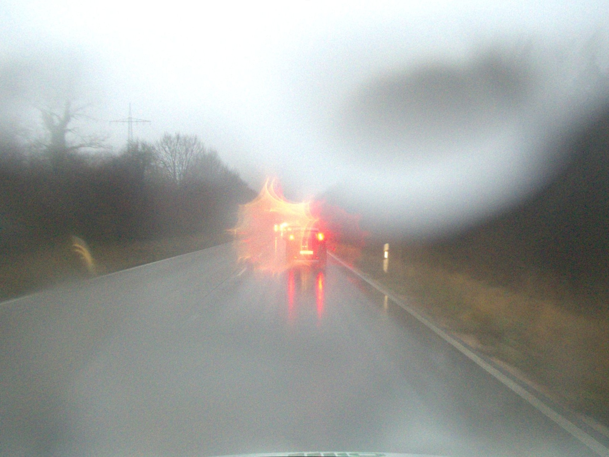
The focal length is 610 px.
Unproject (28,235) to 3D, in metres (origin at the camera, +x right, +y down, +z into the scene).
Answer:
(-10.31, 0.26, 22.97)

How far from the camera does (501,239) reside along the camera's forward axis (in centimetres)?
2144

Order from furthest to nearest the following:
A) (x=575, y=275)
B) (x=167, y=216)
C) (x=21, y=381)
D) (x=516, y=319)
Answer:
(x=167, y=216) → (x=575, y=275) → (x=516, y=319) → (x=21, y=381)

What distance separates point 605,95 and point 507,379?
761 inches

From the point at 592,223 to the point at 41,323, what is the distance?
12.1 metres

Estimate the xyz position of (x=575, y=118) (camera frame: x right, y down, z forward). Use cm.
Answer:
(1032, -399, 2334)

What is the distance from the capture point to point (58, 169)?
2612 cm

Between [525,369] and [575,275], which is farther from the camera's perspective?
[575,275]

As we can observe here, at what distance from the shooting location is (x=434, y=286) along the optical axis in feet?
51.9

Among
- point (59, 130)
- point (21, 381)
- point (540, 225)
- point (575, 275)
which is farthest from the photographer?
point (59, 130)

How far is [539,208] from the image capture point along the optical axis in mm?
17436

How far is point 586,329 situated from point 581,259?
8633 millimetres

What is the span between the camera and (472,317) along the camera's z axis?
32.3 ft

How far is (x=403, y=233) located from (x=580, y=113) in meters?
9.27

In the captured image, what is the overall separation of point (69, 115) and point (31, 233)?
37.9 feet

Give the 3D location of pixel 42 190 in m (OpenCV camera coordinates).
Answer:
(-10.15, -1.42, 23.86)

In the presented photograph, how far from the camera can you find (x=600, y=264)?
14860 mm

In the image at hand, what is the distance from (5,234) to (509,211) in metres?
18.2

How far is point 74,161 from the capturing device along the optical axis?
28372 millimetres

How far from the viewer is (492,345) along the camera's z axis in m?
8.16

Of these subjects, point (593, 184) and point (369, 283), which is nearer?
point (593, 184)

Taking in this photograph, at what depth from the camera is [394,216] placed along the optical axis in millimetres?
19197

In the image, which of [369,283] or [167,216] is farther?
[167,216]
